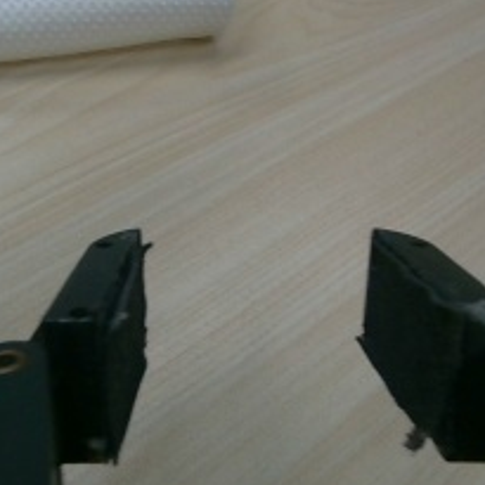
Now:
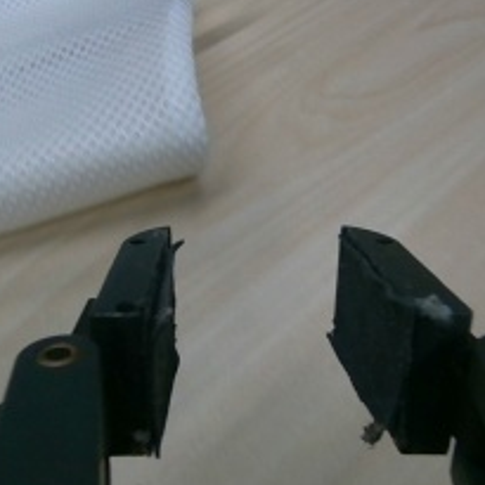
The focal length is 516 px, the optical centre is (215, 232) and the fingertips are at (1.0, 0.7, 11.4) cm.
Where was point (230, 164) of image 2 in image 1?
[245, 37]
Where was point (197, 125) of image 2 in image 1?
out of view
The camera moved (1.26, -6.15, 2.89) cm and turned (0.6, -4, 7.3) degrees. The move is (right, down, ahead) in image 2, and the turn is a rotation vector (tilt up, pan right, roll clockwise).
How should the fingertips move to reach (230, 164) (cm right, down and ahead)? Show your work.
Same point in image 1: (245, 37)
Lens distortion: small
With the camera's turn undone = (245, 37) rotated by (-0.6, 4, -7.3) degrees = (256, 38)
Parallax in y = 38 − 164 = -126 px
Pixels from centre = 38 − 232 = -194 px
Depth = (focal length × move down − pixels from centre × move ahead) ÷ parallax = (516 × (-6.15) − (-194) × 2.89) ÷ (-126) = (-3173.4 − (-560.66)) ÷ (-126) = -2612.74 ÷ (-126) = 20.7 cm
Right of the camera = (x − centre x) × depth ÷ focal length = (230 − 215) × 20.7 ÷ 516 = 0.6 cm
Down from the camera = (y − centre y) × depth ÷ focal length = (164 − 232) × 20.7 ÷ 516 = -2.7 cm
From the fingertips = (right, down, depth) − fingertips = (0.6, -2.7, 20.7) − (1.0, 0.7, 11.4) = (-0.4, -3.4, 9.3) cm
If I closed now, would that point be between the fingertips? no
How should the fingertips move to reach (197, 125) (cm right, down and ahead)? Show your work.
Same point in image 1: out of view, so can't triangulate
Depth ≈ 18.9 cm
Right of the camera = (x − centre x) × depth ÷ focal length = (197 − 215) × 18.9 ÷ 516 = -0.7 cm
Down from the camera = (y − centre y) × depth ÷ focal length = (125 − 232) × 18.9 ÷ 516 = -3.9 cm
From the fingertips = (right, down, depth) − fingertips = (-0.7, -3.9, 18.9) − (1.0, 0.7, 11.4) = (-1.7, -4.6, 7.5) cm
If I closed now, would that point be between the fingertips? no
